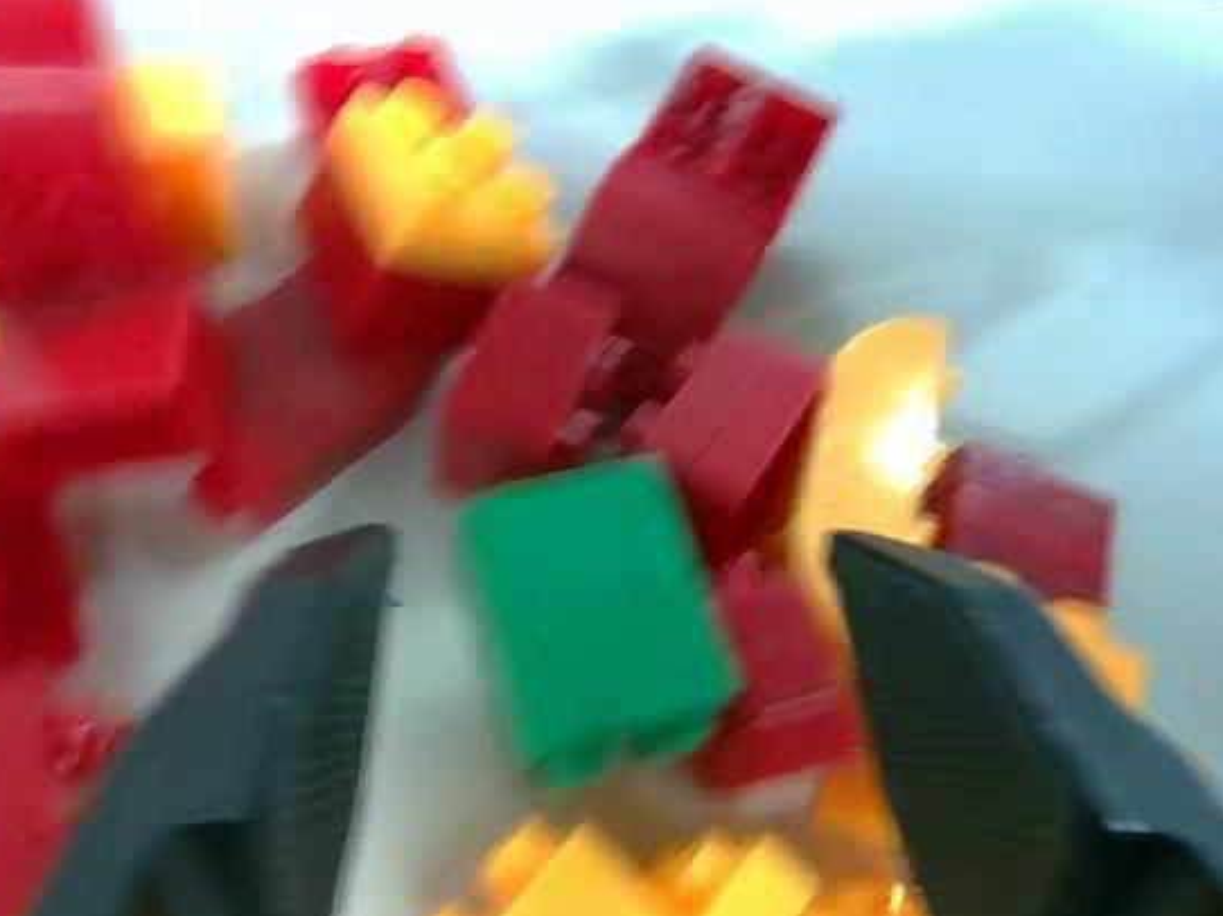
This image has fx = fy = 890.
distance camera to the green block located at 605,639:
12.3 cm
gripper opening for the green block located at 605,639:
3.2 cm
